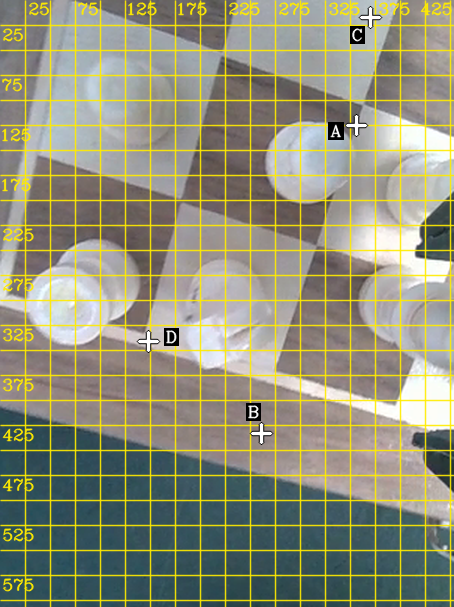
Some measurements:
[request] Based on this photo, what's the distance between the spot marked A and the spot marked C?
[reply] 0.020 metres.
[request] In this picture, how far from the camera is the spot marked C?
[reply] 0.121 metres.
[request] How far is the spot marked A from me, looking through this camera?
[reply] 0.125 metres.
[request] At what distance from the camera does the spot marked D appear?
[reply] 0.132 metres.
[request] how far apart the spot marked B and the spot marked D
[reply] 0.034 metres.
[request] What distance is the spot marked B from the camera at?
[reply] 0.137 metres.
